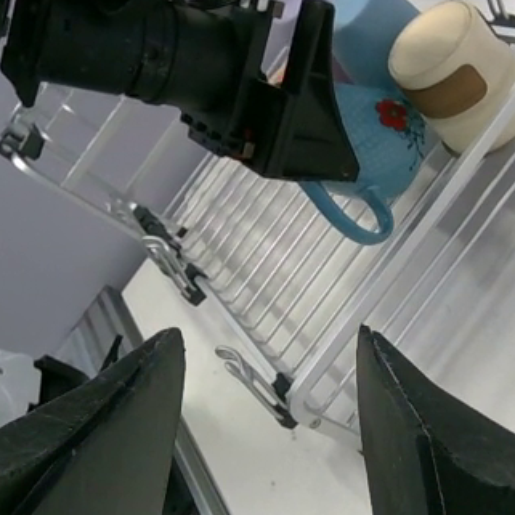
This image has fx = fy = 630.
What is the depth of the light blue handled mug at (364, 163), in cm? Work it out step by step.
Real size ≈ 10.4 cm
Endpoints: (340, 231), (390, 92)
Size in the image = √((390 − 340)² + (231 − 92)²) = 148 px
Distance = focal length × real size ÷ size in the image = 630 × 10.4 ÷ 148 = 44.3 cm
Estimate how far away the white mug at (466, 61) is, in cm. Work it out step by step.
Real size ≈ 6.3 cm
Endpoints: (416, 105), (496, 36)
Size in the image = √((496 − 416)² + (105 − 36)²) = 106 px
Distance = focal length × real size ÷ size in the image = 630 × 6.3 ÷ 106 = 37.4 cm
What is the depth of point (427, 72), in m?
0.39
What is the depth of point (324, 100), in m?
0.37
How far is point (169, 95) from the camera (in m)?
0.35
